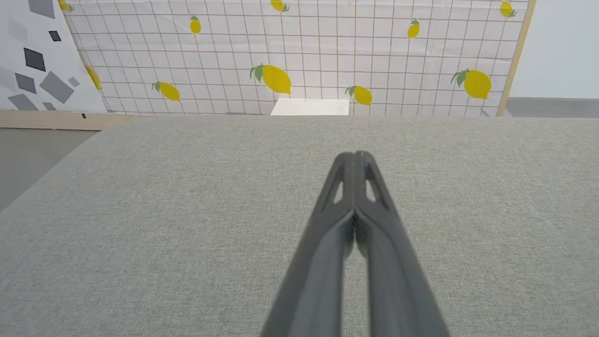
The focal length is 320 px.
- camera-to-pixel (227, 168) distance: 14.0 in.
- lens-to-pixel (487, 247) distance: 9.4 in.
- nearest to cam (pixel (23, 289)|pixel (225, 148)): Pixel (23, 289).
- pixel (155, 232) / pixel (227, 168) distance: 3.7 in.
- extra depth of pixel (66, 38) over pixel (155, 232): 25.8 in.
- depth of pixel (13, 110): 46.0 in.
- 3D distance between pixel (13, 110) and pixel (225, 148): 47.2 in.
